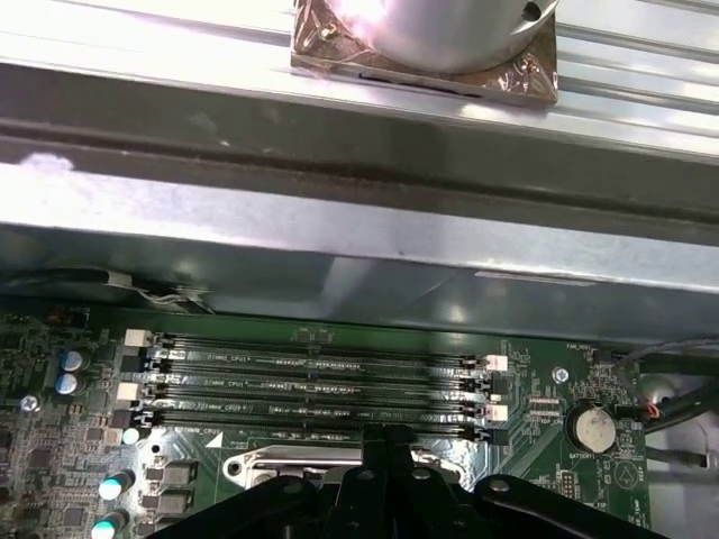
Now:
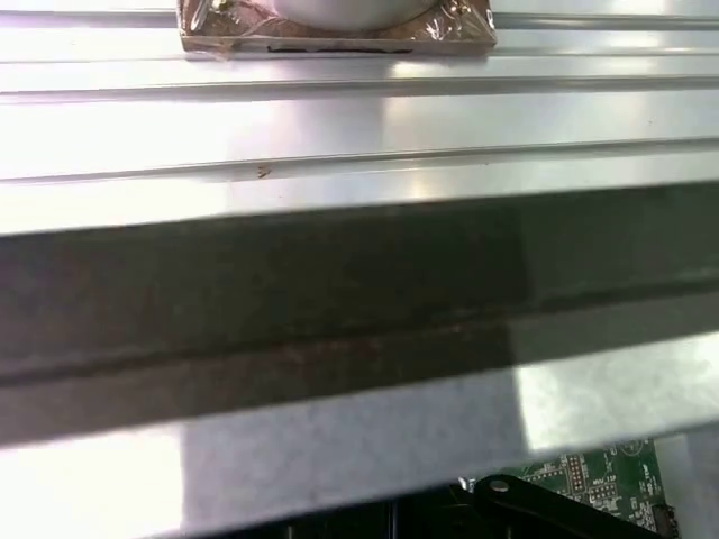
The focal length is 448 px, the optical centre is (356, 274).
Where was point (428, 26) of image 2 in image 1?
[499, 78]
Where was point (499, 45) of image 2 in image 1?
[559, 104]
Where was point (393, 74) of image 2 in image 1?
[463, 113]
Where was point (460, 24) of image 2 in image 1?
[527, 80]
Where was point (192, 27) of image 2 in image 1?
[302, 48]
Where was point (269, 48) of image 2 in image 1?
[360, 75]
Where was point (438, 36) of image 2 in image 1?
[507, 87]
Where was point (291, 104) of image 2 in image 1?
hidden
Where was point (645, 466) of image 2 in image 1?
[636, 502]
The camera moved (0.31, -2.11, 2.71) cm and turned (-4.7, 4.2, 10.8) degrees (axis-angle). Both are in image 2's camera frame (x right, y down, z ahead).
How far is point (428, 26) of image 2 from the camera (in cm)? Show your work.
In image 1: (499, 78)
Lens distortion: small
With the camera's turn undone = (499, 78) rotated by (4.7, -4.2, -10.8) degrees = (426, 15)
Shift in y = 15 − 26 = -11 px
Pixels from centre = 15 − 274 = -259 px
Depth = (focal length × move down − pixels from centre × move ahead) / shift = (448 × (-2.11) − (-259) × 2.71) / (-11) = (-945.28 − (-701.89)) / (-11) = -243.39 / (-11) = 22.1 cm
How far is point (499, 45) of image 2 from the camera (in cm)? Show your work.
In image 1: (559, 104)
Lens distortion: small
With the camera's turn undone = (559, 104) rotated by (4.7, -4.2, -10.8) degrees = (489, 33)
Shift in y = 33 − 45 = -12 px
Pixels from centre = 33 − 274 = -241 px
Depth = (focal length × move down − pixels from centre × move ahead) / shift = (448 × (-2.11) − (-241) × 2.71) / (-12) = (-945.28 − (-653.11)) / (-12) = -292.17 / (-12) = 24.3 cm
